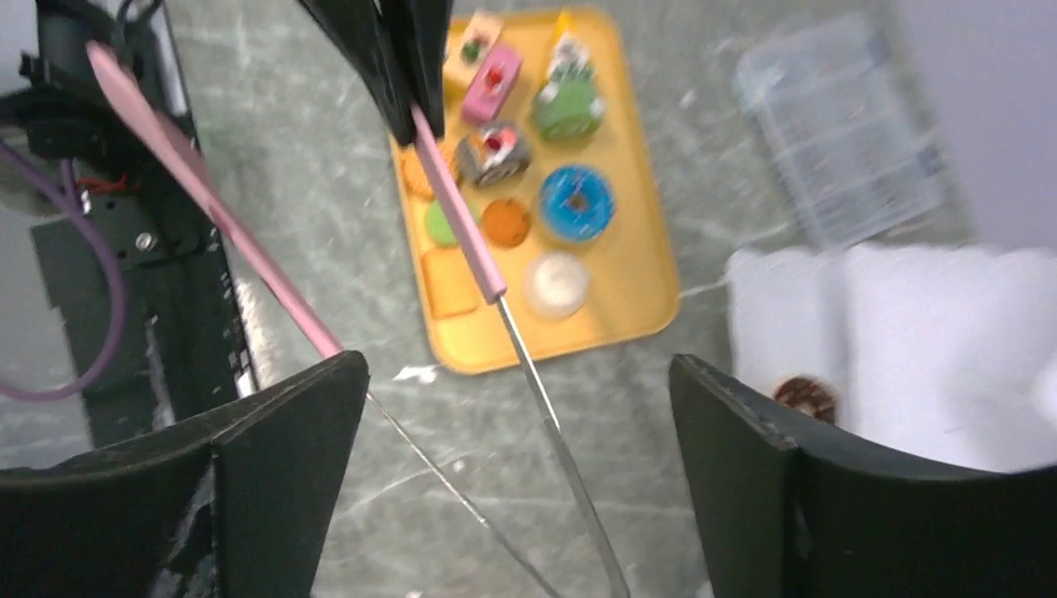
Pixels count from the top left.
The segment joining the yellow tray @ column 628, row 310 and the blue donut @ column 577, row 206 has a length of 10.4 centimetres.
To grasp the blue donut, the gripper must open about 6.4 centimetres.
